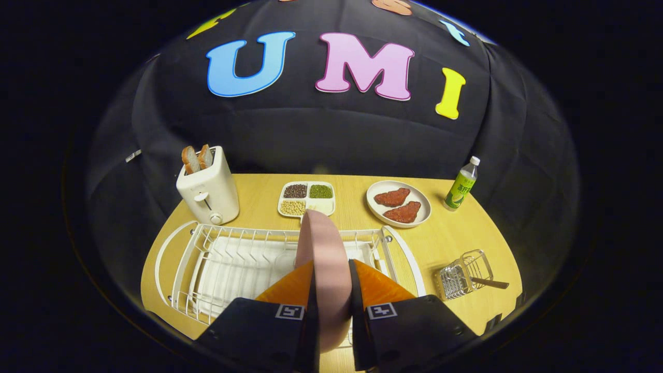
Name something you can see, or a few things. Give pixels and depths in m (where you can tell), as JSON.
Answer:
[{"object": "white dish rack", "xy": [207, 259], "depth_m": 0.267}, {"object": "wire basket", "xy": [464, 274]}, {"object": "spoon", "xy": [489, 283]}]

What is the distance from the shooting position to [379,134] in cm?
57.1

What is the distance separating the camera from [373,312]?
61 mm

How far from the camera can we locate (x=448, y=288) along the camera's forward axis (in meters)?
0.239

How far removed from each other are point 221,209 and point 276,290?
1.142ft

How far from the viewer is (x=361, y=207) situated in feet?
1.561

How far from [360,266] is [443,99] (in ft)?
2.491

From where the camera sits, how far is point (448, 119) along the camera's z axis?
1.845 ft

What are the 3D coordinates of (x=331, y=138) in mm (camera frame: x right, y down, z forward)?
(-16, -217, 551)

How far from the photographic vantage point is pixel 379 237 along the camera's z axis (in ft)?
1.008

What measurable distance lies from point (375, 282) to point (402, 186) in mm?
488

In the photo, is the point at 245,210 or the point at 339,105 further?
the point at 339,105

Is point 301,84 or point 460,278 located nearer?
point 460,278

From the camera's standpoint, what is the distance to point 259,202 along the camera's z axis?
17.67 inches

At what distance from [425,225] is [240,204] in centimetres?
53.4

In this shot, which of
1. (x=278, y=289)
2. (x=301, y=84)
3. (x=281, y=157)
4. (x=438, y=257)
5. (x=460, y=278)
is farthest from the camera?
(x=281, y=157)

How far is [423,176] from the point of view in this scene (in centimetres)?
76.3

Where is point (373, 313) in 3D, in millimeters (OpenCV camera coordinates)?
(18, 66, 61)
